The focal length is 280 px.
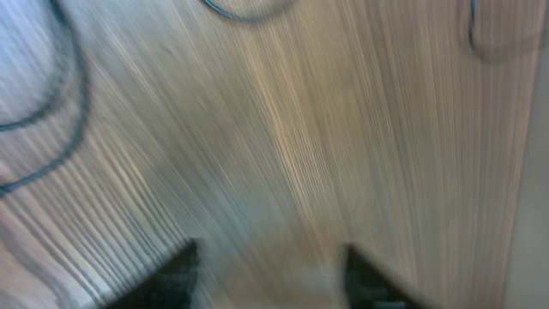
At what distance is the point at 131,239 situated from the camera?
0.862ft

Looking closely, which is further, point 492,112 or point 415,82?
point 492,112

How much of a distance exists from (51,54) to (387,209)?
1.280ft

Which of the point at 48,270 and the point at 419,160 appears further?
the point at 419,160

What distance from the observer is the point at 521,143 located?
0.438 metres

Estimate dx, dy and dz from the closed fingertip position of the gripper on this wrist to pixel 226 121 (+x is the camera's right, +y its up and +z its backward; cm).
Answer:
(-4.3, 6.4, -15.9)

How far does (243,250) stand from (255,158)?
0.367ft

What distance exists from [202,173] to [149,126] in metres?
0.063

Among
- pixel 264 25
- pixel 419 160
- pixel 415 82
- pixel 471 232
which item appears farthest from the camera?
pixel 471 232

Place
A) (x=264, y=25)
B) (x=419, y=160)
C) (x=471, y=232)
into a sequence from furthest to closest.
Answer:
(x=471, y=232)
(x=419, y=160)
(x=264, y=25)

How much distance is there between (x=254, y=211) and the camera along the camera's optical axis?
0.301 metres

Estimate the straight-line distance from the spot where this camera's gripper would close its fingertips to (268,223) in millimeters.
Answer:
223

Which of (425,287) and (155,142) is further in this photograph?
(425,287)

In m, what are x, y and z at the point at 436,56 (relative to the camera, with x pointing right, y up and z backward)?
(0.183, 0.112, -0.313)

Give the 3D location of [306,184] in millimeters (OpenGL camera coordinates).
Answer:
(36, -32, -313)

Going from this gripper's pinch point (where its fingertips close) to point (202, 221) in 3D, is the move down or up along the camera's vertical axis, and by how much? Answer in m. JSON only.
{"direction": "down", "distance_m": 0.033}

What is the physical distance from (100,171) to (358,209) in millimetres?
290

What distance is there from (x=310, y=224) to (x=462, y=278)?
1.347ft

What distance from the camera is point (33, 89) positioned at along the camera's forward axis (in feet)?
0.641

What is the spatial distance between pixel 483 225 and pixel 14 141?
0.646 meters

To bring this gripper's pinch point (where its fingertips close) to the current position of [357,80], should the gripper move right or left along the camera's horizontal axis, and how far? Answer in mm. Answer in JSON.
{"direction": "right", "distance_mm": 86}

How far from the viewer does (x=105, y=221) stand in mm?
247

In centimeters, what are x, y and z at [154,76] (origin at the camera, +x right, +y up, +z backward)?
(-9.5, 6.2, -22.0)

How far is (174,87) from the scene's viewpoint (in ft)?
0.747

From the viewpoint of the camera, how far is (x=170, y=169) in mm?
251

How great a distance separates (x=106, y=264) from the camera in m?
0.263

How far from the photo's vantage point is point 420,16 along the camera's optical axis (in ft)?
0.942
